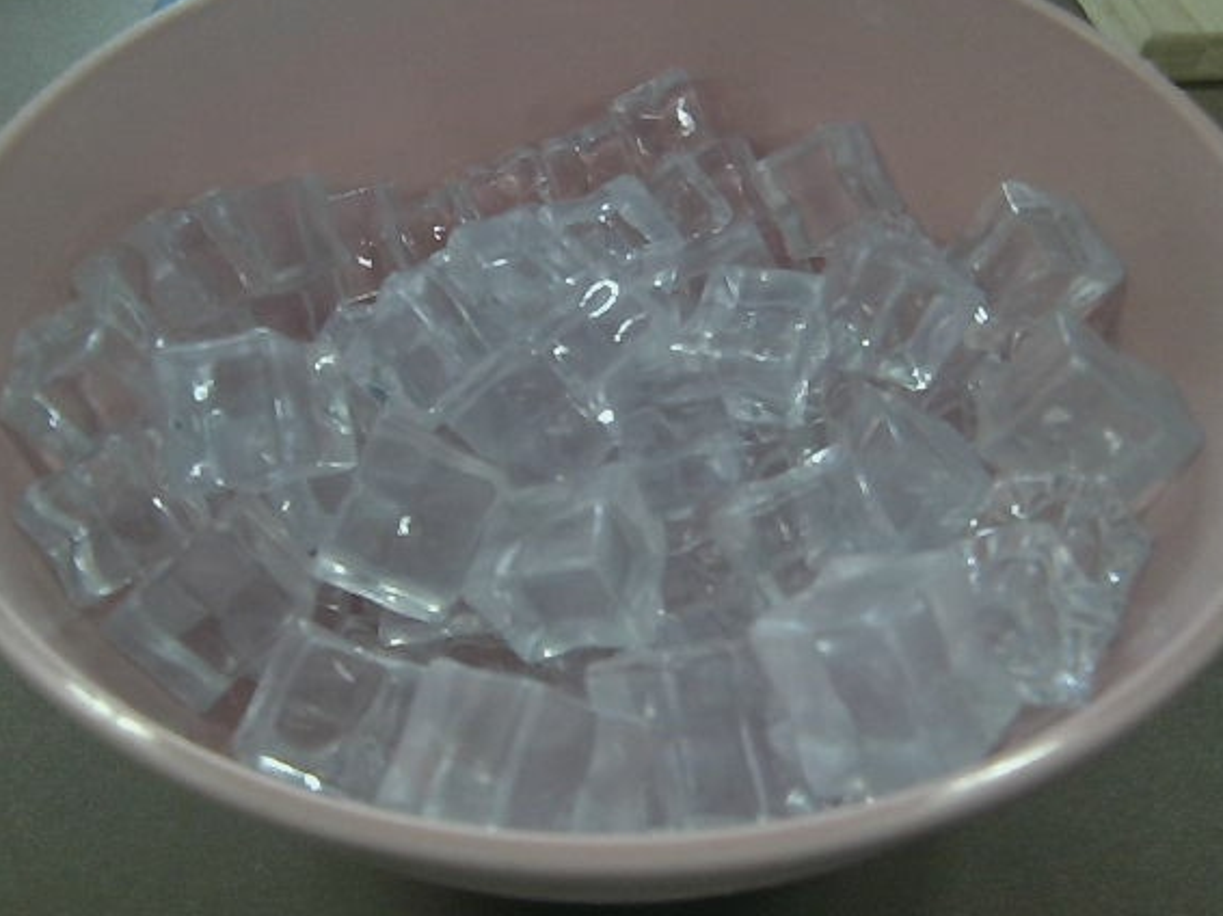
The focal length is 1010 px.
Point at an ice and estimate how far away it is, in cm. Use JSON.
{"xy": [1070, 405], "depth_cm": 16.2}
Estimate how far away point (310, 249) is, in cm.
20.6
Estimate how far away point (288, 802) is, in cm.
9.7
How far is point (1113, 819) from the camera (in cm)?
18.9
